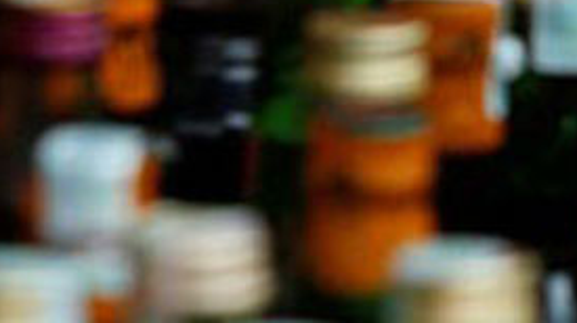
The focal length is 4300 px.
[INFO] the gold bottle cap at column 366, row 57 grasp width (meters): 0.03
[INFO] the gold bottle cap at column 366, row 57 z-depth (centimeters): 106
